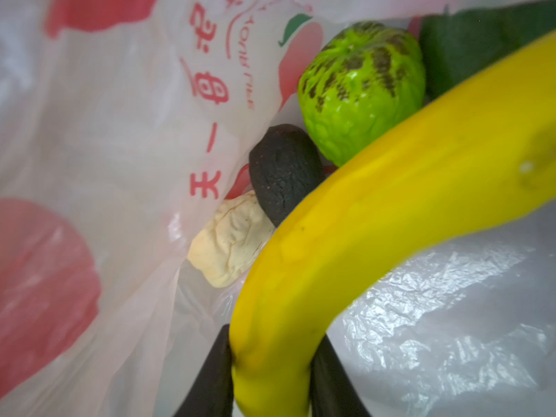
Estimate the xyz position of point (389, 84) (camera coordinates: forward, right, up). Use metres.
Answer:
(0.107, 0.051, 0.053)

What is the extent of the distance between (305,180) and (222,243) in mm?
83

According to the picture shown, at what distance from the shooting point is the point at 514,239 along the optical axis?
0.450ft

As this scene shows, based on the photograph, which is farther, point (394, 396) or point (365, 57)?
point (394, 396)

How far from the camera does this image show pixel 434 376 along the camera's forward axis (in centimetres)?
16.2

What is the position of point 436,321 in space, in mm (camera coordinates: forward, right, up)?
(159, 105, -70)

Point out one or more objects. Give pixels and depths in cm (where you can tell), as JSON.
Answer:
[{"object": "green fruit", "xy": [362, 90], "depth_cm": 10.9}, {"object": "banana", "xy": [416, 188]}]

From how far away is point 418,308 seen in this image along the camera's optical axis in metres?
0.164

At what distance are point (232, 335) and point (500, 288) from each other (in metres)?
0.160

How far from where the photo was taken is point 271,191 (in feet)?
0.522

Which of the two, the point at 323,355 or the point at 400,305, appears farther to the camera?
the point at 400,305

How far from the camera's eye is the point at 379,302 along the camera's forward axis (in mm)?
177

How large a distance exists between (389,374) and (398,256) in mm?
159

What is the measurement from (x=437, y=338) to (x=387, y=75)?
15.7cm

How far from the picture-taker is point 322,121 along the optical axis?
123mm

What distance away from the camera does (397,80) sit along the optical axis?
0.107 metres

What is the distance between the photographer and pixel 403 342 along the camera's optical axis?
170 millimetres

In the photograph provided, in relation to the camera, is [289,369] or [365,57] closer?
[289,369]
